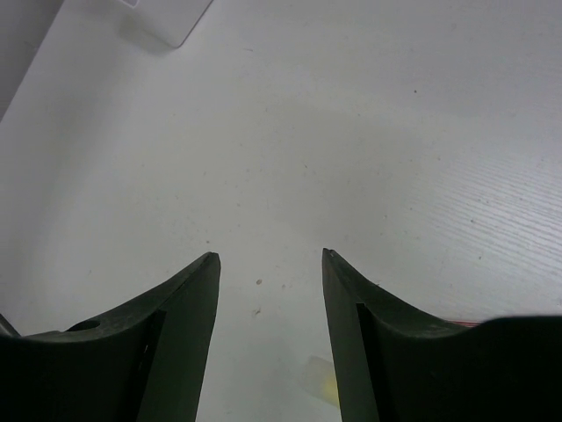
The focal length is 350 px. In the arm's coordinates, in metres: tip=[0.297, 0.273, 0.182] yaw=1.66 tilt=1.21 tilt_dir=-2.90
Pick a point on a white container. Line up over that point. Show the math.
White container: pixel (170, 19)
Going straight down, the gripper lands at: (348, 289)
Error right in the picture: about -0.173 m
Error up in the picture: about 0.308 m
Picture right, in the arm's axes = (cos(yaw), sin(yaw)) = (cos(1.66), sin(1.66)) = (-0.089, 0.996)
Picture up, in the arm's axes = (-sin(yaw), cos(yaw)) = (-0.996, -0.089)
Move = error right * picture right + error up * picture up = -0.173 * (-0.089, 0.996) + 0.308 * (-0.996, -0.089) = (-0.291, -0.200) m
New position = tip + move = (0.297, 0.273) + (-0.291, -0.200) = (0.006, 0.073) m
Length of the move = sqrt((-0.291)^2 + (-0.200)^2) = 0.353 m
Lined up before the move (within 0.02 m)? 0.353 >= 0.02, so no
